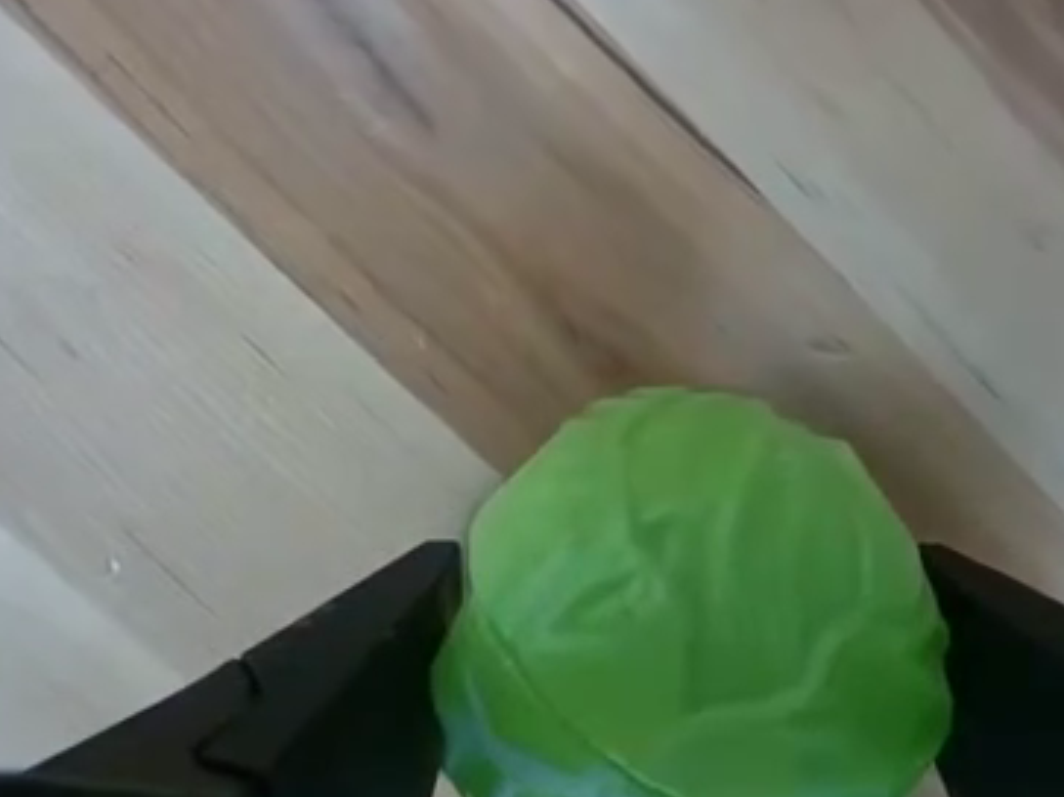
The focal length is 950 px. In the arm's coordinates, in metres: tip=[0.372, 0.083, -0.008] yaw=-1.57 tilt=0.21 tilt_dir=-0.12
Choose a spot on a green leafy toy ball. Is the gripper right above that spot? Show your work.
Green leafy toy ball: at (687, 678)
Where the gripper would land: (701, 593)
Error right in the picture ≈ -0.005 m
Error up in the picture ≈ 0.002 m
Picture right, in the arm's axes = (cos(yaw), sin(yaw)) = (cos(-1.57), sin(-1.57)) = (0.001, -1.000)
Picture up, in the arm's axes = (-sin(yaw), cos(yaw)) = (1.000, 0.001)
Move = error right × picture right + error up × picture up = -0.005 × (0.001, -1.000) + 0.002 × (1.000, 0.001) = (0.002, 0.005) m
New position = tip + move = (0.372, 0.083) + (0.002, 0.005) = (0.374, 0.088) m
Length of the move = √(0.002² + 0.005²) = 0.005 m
Lined up (within 0.02 m)? 0.005 < 0.02, so yes
